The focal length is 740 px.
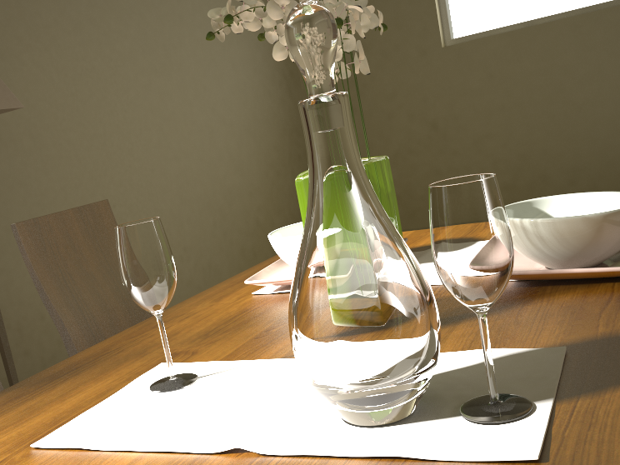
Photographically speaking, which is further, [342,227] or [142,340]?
[142,340]

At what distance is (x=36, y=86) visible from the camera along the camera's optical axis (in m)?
4.12

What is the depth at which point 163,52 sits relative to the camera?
521 centimetres

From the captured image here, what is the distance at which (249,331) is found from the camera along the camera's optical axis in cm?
124

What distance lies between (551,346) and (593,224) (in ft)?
0.97

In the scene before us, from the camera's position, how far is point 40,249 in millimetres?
1774

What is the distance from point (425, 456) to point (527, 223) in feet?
1.94

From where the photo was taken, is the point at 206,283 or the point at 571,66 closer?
the point at 206,283

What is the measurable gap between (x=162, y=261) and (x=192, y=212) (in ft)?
14.4

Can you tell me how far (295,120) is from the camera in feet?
22.6

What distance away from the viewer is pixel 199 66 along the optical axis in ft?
18.3

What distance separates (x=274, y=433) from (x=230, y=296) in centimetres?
79

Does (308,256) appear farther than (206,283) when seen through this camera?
No

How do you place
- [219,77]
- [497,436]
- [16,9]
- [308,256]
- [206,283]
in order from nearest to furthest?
[497,436]
[308,256]
[16,9]
[206,283]
[219,77]

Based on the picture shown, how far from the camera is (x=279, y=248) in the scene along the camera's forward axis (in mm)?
1488

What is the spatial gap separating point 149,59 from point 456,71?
2.71 m

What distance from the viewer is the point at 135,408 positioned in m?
0.93

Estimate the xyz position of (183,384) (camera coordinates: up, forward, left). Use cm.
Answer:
(-21, 99, 17)

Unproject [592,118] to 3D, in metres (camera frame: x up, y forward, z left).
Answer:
(0.90, 6.05, -2.23)

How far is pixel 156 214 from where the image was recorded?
16.2 ft

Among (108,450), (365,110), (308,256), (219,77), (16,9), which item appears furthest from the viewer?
(365,110)

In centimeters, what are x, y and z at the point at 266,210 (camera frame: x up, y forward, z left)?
(19, 624, 37)

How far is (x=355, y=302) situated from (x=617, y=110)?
585 centimetres
